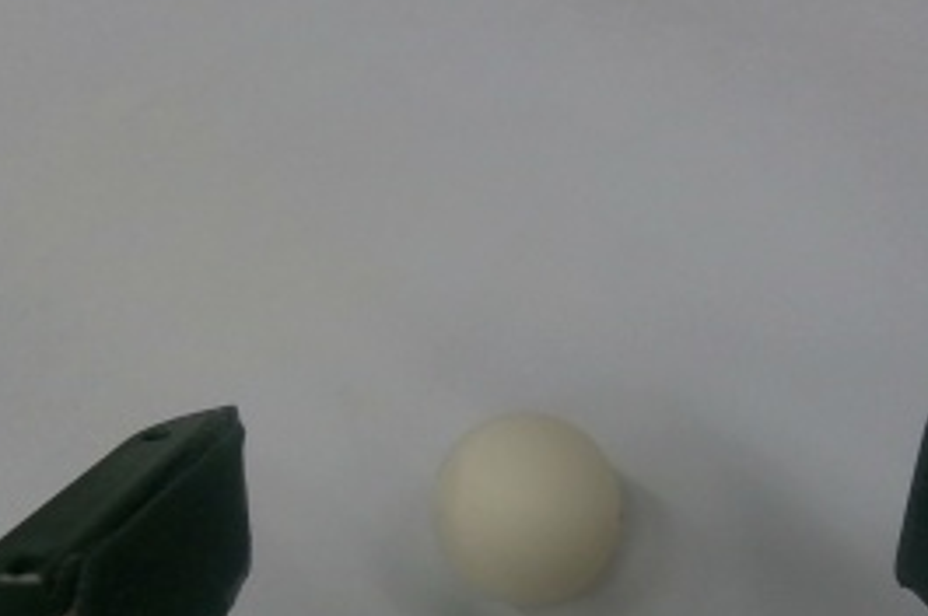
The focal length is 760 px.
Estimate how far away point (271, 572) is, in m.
0.179
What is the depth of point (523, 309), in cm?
21.4
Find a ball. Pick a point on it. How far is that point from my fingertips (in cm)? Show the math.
Where the fingertips would meet: pixel (556, 449), depth ~ 11.2 cm
Ball: pixel (530, 509), depth ~ 15.0 cm
Forward = object depth - fingertip depth = 15.0 - 11.2 = 3.8 cm
Right of the fingertips ~ -0.2 cm
Down from the fingertips ~ 1.4 cm
Total distance = sqrt(forward**2 + right**2 + down**2) = sqrt(3.8**2 + (-0.2)**2 + 1.4**2) = 4.1 cm
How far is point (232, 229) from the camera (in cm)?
23.7
